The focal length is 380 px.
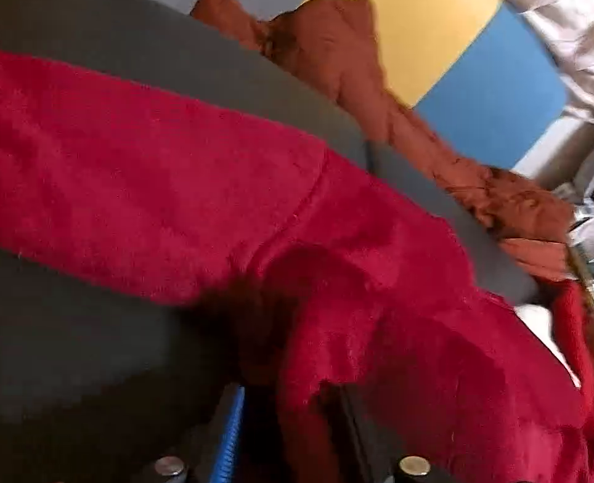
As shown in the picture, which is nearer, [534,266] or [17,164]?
[17,164]

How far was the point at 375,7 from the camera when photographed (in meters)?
0.765

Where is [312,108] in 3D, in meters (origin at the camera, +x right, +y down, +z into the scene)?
(0.017, -0.140, 0.382)

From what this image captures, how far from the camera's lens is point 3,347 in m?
0.113

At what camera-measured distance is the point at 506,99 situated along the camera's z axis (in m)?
0.892

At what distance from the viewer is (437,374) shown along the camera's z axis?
0.442ft

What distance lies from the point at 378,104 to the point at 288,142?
40.0cm

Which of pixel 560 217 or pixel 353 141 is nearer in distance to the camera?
pixel 353 141

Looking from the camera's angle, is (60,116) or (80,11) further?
(80,11)

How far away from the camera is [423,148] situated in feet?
2.011

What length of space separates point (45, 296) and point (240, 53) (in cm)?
32.2

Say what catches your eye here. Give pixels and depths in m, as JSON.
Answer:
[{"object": "red fleece garment", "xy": [126, 183], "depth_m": 0.172}, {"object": "rust-brown quilted garment", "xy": [360, 66], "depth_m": 0.613}]

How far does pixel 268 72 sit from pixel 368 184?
0.181m

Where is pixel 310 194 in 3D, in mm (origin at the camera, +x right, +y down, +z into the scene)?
(8, -30, 242)

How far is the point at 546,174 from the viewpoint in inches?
51.59

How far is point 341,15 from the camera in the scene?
611mm

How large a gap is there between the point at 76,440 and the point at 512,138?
3.866ft

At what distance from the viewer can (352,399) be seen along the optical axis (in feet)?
0.325
